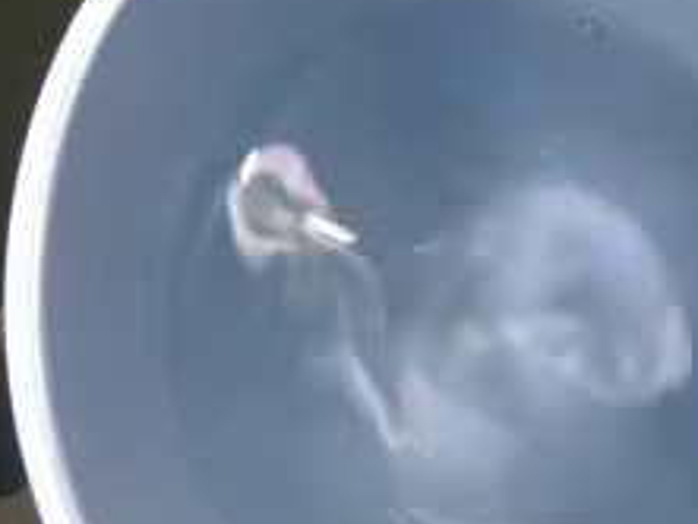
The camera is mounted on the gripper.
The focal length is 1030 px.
Give an estimate of the distance between the surface at (431, 468) and the surface at (664, 393). My estimate is 2.9 centimetres.
Give an estimate of the distance between the surface at (93, 301) and the surface at (421, 178). My estimate is 4.8 centimetres.
Give an estimate of the distance between the surface at (377, 61) and the surface at (55, 380). My estimate is 5.1 centimetres.
Looking at this photo, what's the depth of the surface at (421, 178)? I'd estimate 12.1 centimetres.
Of the surface at (664, 348) and the surface at (55, 380), which lies nearer to the camera? The surface at (55, 380) is nearer.
Need the camera-distance difference: the surface at (664, 393) minus the surface at (93, 301). My estimate is 3.3 centimetres.
